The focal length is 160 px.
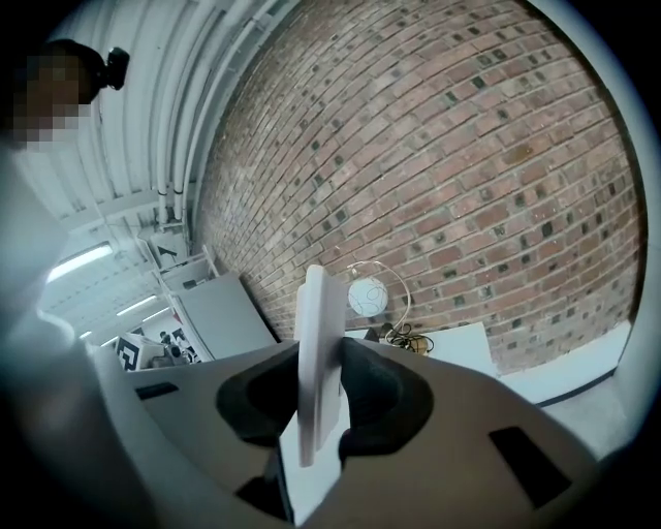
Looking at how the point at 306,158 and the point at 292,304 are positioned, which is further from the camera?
the point at 292,304

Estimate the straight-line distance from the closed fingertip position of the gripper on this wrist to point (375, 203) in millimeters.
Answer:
499

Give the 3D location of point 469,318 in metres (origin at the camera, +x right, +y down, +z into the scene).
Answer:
(0.509, 0.210, 0.432)

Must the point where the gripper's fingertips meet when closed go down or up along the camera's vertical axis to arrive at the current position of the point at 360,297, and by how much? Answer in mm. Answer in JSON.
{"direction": "down", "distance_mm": 59}

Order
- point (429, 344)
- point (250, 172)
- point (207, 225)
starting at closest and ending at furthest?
point (429, 344), point (250, 172), point (207, 225)

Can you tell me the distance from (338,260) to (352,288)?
19.8 centimetres

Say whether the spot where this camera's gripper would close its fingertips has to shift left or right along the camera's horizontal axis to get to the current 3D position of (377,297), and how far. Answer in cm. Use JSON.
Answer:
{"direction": "right", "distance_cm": 15.7}

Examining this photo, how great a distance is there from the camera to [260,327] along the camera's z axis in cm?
118.4

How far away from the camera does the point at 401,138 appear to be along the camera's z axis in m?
0.381

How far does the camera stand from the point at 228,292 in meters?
1.111

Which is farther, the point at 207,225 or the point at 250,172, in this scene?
the point at 207,225

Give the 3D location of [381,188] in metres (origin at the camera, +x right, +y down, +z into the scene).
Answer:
(0.176, -0.239, 0.475)

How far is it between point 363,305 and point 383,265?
0.185m

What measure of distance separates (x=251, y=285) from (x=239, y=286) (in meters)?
0.108

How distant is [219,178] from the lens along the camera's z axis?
3.372ft

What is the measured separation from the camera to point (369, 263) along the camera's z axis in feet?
1.957

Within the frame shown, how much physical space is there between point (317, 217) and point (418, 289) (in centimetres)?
49.4

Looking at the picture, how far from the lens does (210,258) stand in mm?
1515

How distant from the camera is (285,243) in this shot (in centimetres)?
82.6

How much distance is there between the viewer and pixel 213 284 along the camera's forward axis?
41.09 inches

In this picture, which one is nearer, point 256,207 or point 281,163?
point 281,163

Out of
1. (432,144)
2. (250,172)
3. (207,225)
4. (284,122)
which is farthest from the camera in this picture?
(207,225)

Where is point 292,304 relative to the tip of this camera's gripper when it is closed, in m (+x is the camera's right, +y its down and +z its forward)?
(-0.226, 0.233, 0.886)

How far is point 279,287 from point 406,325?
2.583ft

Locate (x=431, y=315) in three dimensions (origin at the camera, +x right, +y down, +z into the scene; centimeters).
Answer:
(39.2, 20.9, 51.6)

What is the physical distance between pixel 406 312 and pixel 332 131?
762mm

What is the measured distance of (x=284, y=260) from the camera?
2.902 ft
